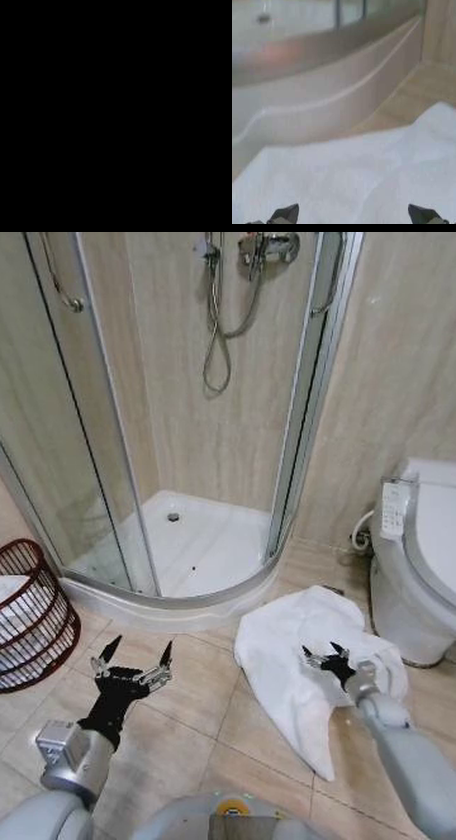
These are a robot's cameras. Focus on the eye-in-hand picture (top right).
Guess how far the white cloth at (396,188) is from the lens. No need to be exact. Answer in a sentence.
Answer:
The depth is 40 cm.
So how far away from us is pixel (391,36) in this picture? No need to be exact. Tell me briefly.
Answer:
Around 71 cm.
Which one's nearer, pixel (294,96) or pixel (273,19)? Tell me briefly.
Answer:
pixel (294,96)
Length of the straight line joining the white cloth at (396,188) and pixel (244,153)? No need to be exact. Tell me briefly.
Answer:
Best guess: 33 cm.
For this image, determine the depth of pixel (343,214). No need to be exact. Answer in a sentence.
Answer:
I'd estimate 38 cm.
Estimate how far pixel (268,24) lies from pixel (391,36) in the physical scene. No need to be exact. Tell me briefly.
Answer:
Approximately 59 cm.
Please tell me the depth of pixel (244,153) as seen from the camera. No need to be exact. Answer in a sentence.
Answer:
It's roughly 51 cm from the lens.
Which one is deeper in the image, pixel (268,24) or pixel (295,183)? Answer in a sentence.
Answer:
Pixel (268,24), it's more distant.
